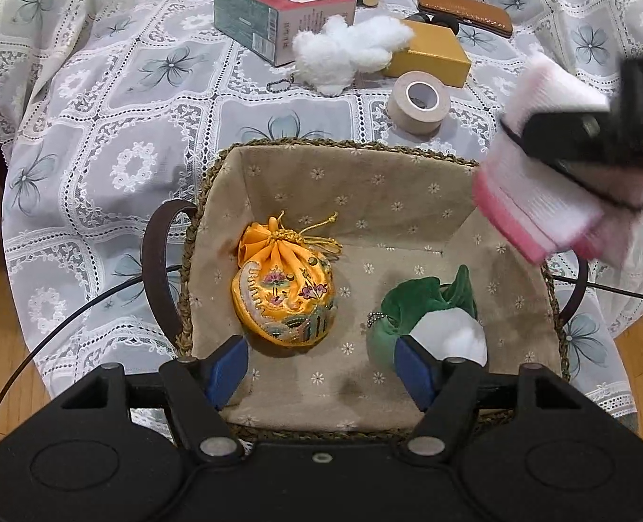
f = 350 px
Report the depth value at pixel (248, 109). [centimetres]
approximately 25.6 centimetres
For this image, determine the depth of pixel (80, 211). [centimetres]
approximately 22.7 centimetres
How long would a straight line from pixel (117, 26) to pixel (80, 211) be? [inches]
approximately 11.9 inches
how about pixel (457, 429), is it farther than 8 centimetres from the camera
no
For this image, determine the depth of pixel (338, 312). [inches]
approximately 9.9 inches
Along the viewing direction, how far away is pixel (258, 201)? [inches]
approximately 9.6 inches
